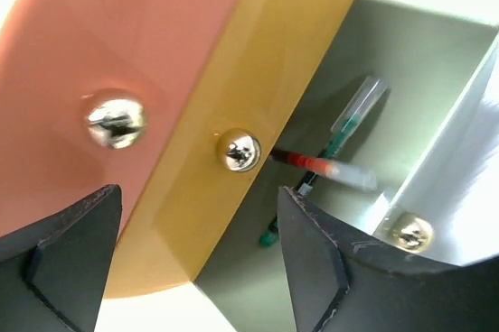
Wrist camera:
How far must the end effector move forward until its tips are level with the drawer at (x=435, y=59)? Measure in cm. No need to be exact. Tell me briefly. 9 cm ahead.
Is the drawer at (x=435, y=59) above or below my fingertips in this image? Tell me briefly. In the image, the drawer at (x=435, y=59) is above the fingertips.
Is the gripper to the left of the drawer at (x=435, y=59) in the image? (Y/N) Y.
